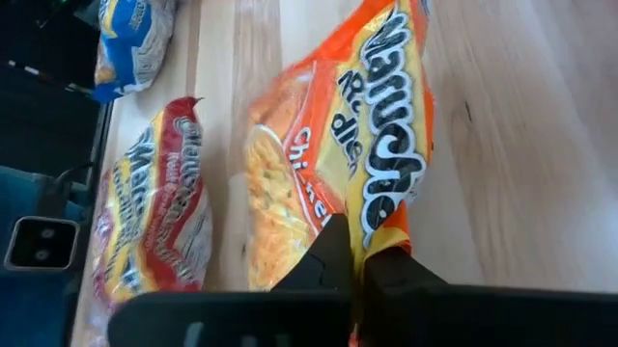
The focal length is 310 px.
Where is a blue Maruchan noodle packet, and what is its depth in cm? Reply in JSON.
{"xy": [136, 20], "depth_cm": 24.5}
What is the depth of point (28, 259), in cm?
25.0
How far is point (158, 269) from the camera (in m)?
0.14
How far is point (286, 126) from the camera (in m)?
0.14
